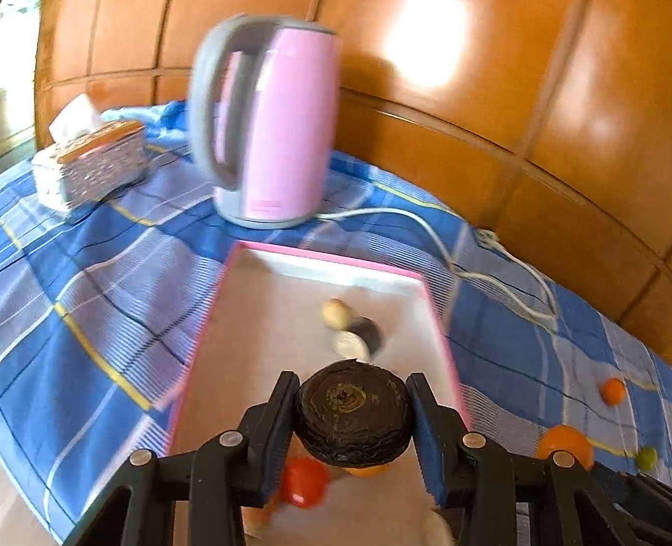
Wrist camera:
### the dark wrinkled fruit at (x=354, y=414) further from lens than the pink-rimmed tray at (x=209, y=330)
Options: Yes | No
No

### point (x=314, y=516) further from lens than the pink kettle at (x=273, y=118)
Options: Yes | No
No

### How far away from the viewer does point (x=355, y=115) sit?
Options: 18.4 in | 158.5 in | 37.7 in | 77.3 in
18.4 in

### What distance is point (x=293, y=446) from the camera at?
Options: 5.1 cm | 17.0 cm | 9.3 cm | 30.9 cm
17.0 cm

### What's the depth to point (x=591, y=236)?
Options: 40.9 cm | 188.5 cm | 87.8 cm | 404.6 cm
40.9 cm

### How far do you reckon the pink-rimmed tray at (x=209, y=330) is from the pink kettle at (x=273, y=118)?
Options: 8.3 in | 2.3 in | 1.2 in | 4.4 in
8.3 in

